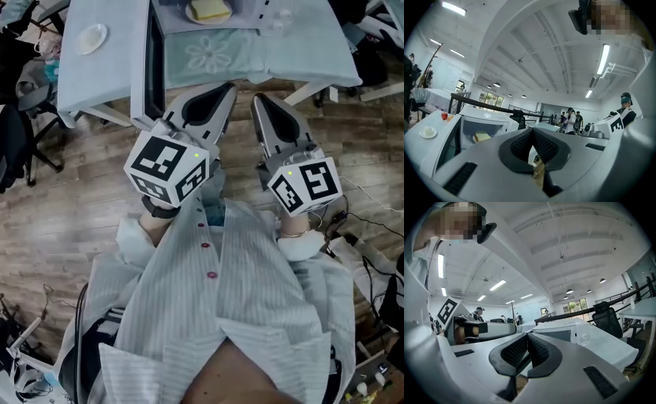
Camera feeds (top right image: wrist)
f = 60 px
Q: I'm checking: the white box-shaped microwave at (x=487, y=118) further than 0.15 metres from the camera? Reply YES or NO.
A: YES
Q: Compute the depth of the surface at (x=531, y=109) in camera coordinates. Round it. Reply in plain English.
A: Maybe 5.7 metres.
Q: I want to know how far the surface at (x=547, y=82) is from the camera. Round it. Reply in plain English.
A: I'd estimate 4.5 metres.
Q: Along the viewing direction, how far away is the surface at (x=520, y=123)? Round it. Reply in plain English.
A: The surface at (x=520, y=123) sits about 1.3 metres away.
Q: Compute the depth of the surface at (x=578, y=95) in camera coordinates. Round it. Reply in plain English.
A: Close to 4.3 metres.
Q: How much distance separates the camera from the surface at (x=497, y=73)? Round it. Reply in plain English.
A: Roughly 4.4 metres.
